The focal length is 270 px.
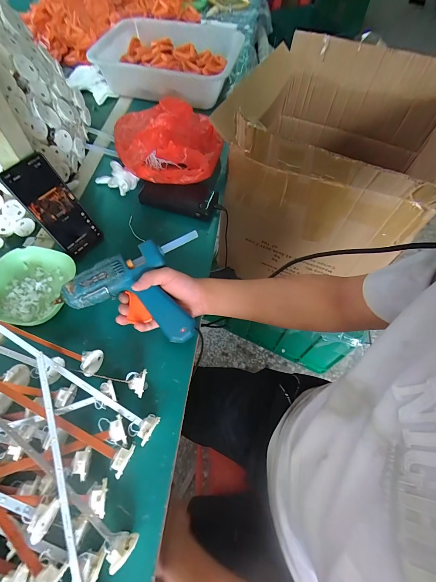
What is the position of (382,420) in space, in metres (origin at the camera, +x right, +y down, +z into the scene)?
(0.150, 0.119, 0.249)

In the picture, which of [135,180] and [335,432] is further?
[135,180]

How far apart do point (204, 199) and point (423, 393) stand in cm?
48.5

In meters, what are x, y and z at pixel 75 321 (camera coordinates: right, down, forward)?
(-0.233, 0.050, 0.432)

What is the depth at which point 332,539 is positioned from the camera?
25.9cm

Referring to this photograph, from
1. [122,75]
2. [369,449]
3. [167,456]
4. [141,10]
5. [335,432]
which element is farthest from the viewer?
[141,10]

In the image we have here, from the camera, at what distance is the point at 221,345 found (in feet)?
3.96

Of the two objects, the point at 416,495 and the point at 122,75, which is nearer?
the point at 416,495

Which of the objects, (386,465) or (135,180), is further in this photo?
(135,180)

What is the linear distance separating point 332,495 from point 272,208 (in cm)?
54.5

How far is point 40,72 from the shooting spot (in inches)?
20.86

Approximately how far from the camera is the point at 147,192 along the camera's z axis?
58.1cm

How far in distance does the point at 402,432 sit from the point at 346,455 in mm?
82

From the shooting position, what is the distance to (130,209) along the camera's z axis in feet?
1.94

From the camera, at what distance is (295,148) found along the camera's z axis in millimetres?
494

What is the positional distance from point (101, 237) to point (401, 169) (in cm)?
93.5

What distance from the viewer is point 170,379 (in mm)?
398

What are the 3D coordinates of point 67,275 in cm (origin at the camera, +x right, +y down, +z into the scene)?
(-26.8, -2.7, 47.6)

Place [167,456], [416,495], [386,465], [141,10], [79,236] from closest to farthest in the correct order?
[416,495], [386,465], [167,456], [79,236], [141,10]

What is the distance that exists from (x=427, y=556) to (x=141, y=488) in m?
0.29

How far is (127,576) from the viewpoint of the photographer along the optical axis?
0.28m

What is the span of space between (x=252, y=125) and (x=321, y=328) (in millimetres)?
378

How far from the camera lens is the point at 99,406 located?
0.35 meters
